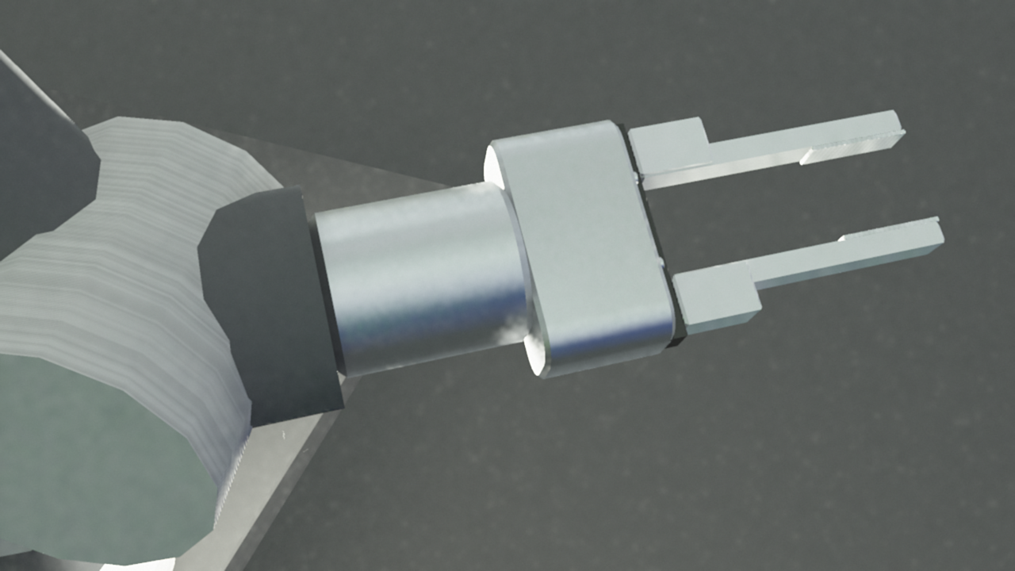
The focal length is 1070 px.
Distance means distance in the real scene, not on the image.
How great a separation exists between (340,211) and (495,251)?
0.187 ft

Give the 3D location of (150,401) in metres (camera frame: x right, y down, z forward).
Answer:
(-0.101, 0.033, 0.303)

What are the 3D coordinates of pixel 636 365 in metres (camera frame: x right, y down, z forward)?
(0.254, 0.159, 2.104)

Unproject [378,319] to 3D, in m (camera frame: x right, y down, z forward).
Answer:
(-0.043, 0.012, 0.357)

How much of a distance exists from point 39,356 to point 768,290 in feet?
6.882

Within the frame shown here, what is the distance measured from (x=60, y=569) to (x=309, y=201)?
44.3 cm

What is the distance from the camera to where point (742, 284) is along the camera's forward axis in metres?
0.391

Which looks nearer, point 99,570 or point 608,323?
point 608,323

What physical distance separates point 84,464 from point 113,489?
0.044 feet

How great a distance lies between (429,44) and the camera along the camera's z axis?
2.973 m

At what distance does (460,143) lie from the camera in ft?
8.638

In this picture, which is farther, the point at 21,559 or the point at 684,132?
the point at 21,559

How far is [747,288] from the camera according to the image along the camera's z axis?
0.390 meters

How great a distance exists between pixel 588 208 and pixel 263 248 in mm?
115

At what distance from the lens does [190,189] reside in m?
0.357

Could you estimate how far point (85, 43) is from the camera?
9.604ft

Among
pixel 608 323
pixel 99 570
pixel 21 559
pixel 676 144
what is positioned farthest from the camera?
pixel 99 570

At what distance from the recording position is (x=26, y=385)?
0.301 metres

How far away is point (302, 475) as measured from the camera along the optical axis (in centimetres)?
188.8

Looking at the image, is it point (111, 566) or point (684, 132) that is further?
point (111, 566)

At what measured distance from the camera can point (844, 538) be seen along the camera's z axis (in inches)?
71.84

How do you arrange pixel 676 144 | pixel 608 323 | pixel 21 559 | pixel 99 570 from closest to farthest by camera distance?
pixel 608 323, pixel 676 144, pixel 21 559, pixel 99 570

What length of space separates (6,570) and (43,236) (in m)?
0.395
